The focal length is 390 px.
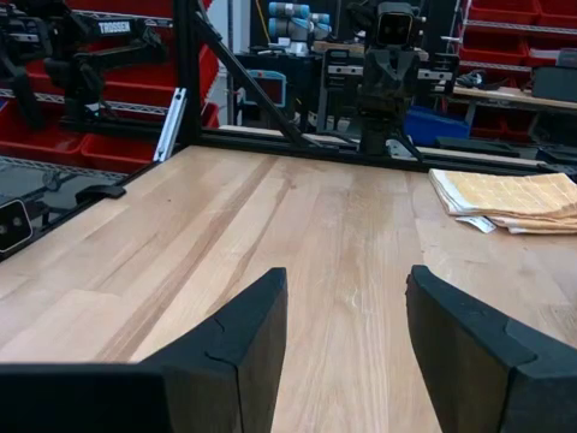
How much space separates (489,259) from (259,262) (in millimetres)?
271

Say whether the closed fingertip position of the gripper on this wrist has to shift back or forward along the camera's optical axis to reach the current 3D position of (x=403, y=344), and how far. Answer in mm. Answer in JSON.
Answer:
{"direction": "forward", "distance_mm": 203}

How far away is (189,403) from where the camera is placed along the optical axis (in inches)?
1.63

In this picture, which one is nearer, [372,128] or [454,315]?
[454,315]

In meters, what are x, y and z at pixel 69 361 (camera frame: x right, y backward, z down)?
(-0.156, -0.281, 0.103)

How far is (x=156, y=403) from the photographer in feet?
0.115

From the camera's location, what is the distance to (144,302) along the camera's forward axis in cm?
34.3

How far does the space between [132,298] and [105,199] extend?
23.9 cm

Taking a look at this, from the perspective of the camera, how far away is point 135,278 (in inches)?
14.77

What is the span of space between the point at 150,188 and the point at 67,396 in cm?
57.2

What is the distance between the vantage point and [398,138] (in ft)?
2.482

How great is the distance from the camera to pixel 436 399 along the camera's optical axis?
8.3 cm

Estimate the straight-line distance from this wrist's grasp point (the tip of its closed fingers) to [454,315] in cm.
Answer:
3.7

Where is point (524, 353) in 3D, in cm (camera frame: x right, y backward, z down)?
(3.9, -6.1, 2.2)

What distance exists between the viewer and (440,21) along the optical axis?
3373mm

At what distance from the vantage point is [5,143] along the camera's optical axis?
1.757 meters

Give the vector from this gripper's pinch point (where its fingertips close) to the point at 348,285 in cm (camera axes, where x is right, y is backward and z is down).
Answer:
(4.4, -27.4, 5.0)

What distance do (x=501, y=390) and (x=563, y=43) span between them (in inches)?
153.57

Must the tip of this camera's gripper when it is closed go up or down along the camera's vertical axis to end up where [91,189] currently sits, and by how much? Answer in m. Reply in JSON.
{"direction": "up", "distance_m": 0.057}

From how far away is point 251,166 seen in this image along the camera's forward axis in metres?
0.693

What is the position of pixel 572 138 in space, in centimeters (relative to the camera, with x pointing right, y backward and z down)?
(211.9, -275.5, -57.8)

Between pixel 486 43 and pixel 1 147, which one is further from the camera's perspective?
pixel 486 43

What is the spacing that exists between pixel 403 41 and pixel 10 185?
2671mm

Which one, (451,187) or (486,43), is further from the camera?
(486,43)

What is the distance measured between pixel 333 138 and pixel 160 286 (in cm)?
54.4

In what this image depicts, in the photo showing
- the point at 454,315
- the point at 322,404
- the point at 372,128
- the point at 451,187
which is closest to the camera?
the point at 454,315

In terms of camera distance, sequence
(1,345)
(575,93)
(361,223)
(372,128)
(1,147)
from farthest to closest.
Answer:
1. (575,93)
2. (1,147)
3. (372,128)
4. (361,223)
5. (1,345)
